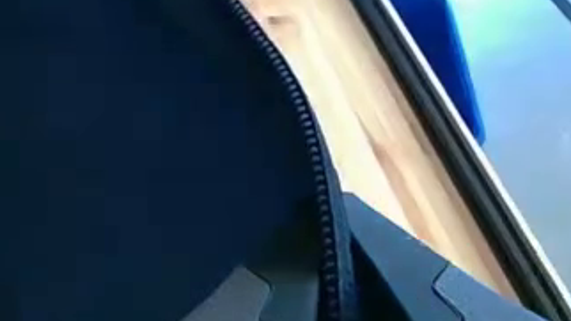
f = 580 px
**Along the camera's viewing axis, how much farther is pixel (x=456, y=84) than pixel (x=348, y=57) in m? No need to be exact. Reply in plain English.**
Estimated 1.0 meters.

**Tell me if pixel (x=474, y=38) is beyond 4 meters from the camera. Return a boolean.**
false

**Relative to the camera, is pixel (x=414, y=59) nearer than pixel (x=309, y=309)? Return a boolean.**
false

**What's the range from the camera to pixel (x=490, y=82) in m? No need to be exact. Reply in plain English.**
Looks like 2.0 meters.

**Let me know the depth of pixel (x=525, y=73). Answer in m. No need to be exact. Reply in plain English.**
The camera is 2.1 meters from pixel (x=525, y=73).

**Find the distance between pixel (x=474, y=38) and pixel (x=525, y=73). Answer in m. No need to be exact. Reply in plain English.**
It comes to 0.2 meters.

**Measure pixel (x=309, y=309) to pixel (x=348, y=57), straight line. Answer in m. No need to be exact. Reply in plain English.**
They're about 0.5 meters apart.

